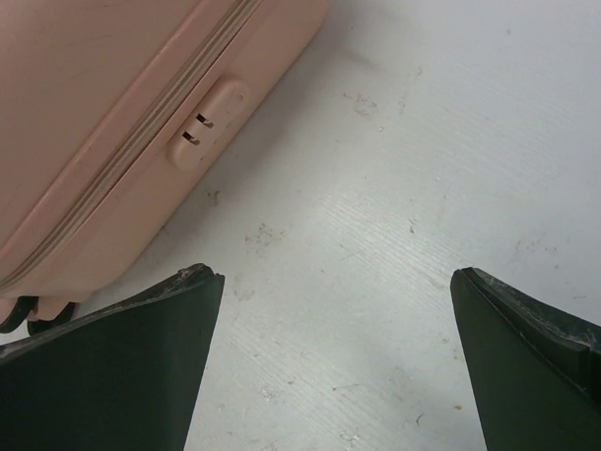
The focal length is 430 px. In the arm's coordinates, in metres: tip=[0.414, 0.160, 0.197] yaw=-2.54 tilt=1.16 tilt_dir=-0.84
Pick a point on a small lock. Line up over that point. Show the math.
Small lock: pixel (207, 123)
Going straight down, the gripper lands at: (407, 309)
Offset right in the image ≈ -0.129 m
Offset up in the image ≈ 0.131 m
Image right, in the arm's axes = (cos(yaw), sin(yaw)) = (cos(-2.54), sin(-2.54)) = (-0.824, -0.566)
Image up, in the arm's axes = (-sin(yaw), cos(yaw)) = (0.566, -0.824)
Move = offset right * image right + offset up * image up = -0.129 * (-0.824, -0.566) + 0.131 * (0.566, -0.824) = (0.180, -0.035) m
Goal = tip + move = (0.414, 0.160) + (0.180, -0.035) = (0.594, 0.125) m
Distance to move = sqrt(0.180^2 + (-0.035)^2) = 0.183 m
Lined up to begin with (within 0.02 m)? 0.183 >= 0.02, so no
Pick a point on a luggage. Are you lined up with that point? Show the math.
Luggage: pixel (46, 115)
Going straight down, the gripper lands at: (407, 309)
Offset right in the image ≈ -0.179 m
Offset up in the image ≈ 0.102 m
Image right, in the arm's axes = (cos(yaw), sin(yaw)) = (cos(-2.54), sin(-2.54)) = (-0.824, -0.566)
Image up, in the arm's axes = (-sin(yaw), cos(yaw)) = (0.566, -0.824)
Move = offset right * image right + offset up * image up = -0.179 * (-0.824, -0.566) + 0.102 * (0.566, -0.824) = (0.205, 0.017) m
Goal = tip + move = (0.414, 0.160) + (0.205, 0.017) = (0.619, 0.177) m
Distance to move = sqrt(0.205^2 + 0.017^2) = 0.206 m
Lined up (within 0.02 m)? 0.206 >= 0.02, so no
